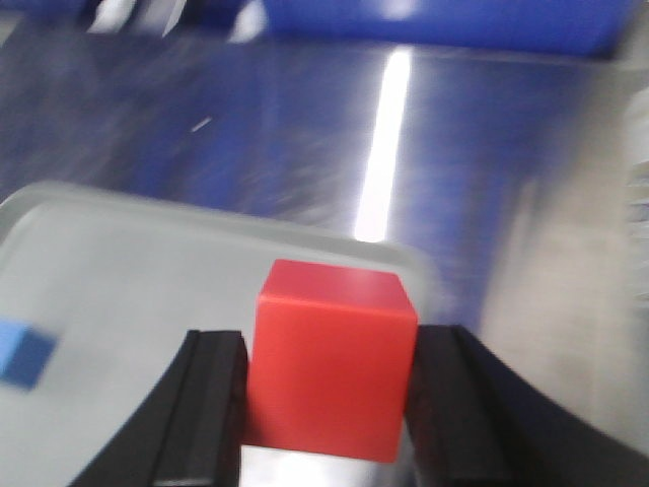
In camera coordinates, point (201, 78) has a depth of 17.7 inches.
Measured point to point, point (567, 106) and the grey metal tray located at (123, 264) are 14.1 inches apart.
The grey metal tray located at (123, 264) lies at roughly 14.2 inches from the camera.
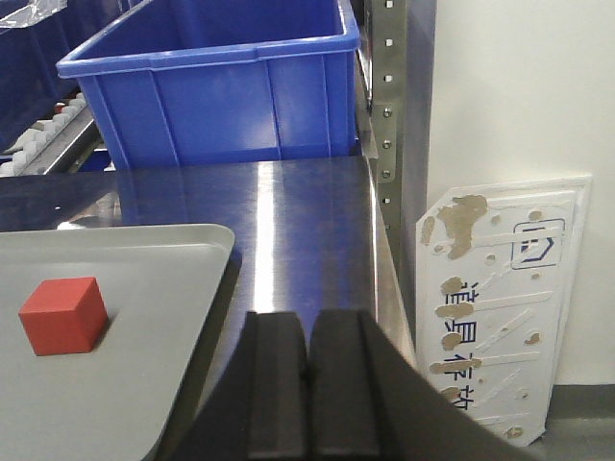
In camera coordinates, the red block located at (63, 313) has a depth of 11.5 inches.
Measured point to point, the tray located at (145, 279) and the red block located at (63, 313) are 3.4 inches apart.
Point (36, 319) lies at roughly 11.5 inches from the camera.
